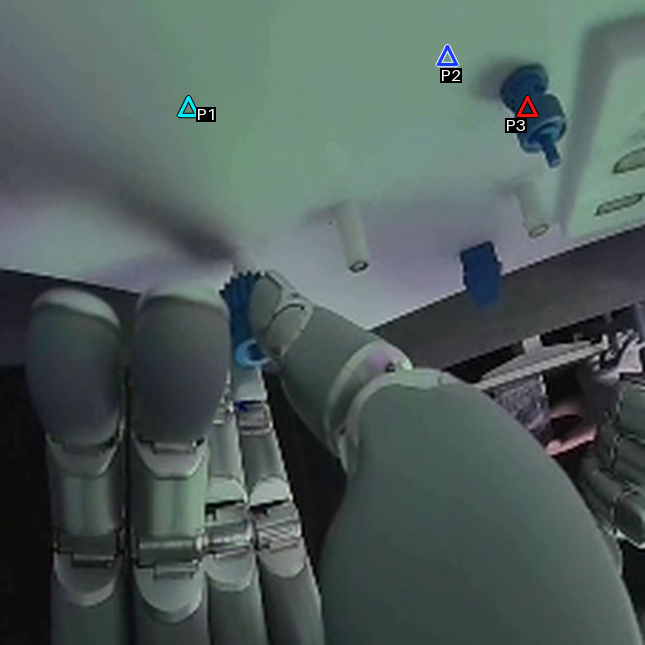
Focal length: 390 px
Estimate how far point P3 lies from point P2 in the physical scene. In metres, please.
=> 0.024
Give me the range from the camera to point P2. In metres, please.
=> 0.085
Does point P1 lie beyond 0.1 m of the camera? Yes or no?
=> No
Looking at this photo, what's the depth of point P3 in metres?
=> 0.089
